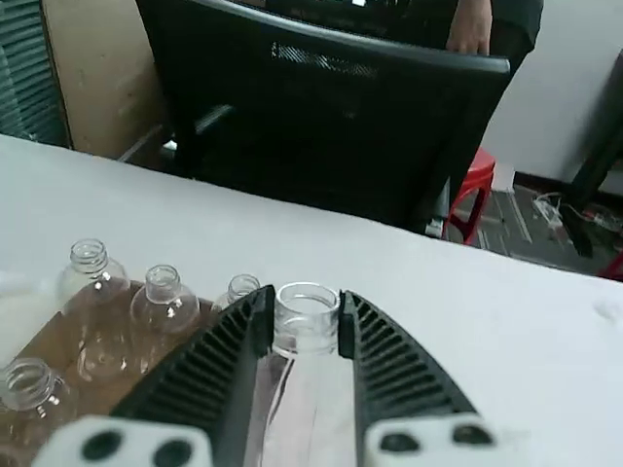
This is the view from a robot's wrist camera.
Find the depth of the spot at pixel (302, 249).
a) 47 cm b) 355 cm c) 93 cm d) 181 cm
-> a)
Distance from camera to the black chair @ (331, 117): does it exceed 40 cm?
a) No b) Yes
-> b)
Compute the depth of the spot at pixel (454, 354) in camera coordinates.
a) 40 cm b) 104 cm c) 64 cm d) 168 cm
-> a)
Depth estimate for the spot at pixel (169, 334), please.
a) 26 cm b) 13 cm
-> a)
Compared with the spot at pixel (228, 350), is the spot at pixel (485, 197) closer to the camera?
a) Yes b) No
-> b)
